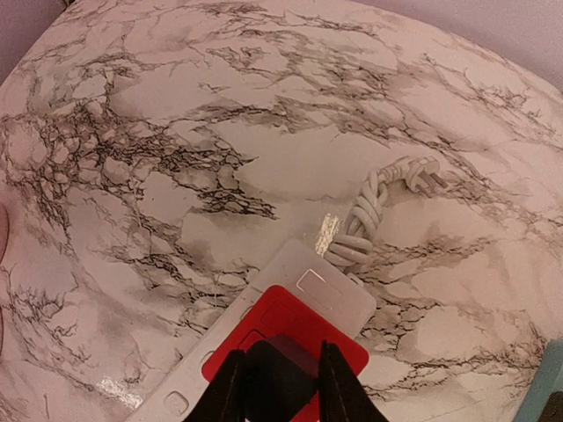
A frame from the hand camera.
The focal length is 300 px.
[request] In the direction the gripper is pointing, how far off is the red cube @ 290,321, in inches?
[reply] 1.3
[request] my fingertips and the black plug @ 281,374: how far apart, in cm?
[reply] 0.5
